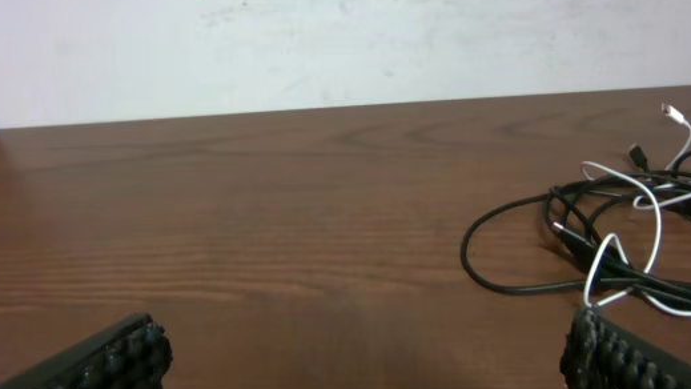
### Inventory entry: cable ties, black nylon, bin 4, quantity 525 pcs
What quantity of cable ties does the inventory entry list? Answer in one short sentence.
The entry lists 525 pcs of cable ties.

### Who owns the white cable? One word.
Unknown

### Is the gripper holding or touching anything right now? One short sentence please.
No, there's nothing between the fingers.

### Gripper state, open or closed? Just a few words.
Open, fingers wide apart.

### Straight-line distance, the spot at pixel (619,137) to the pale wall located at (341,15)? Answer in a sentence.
The distance separating the spot at pixel (619,137) and the pale wall located at (341,15) is roughly 36.4 centimeters.

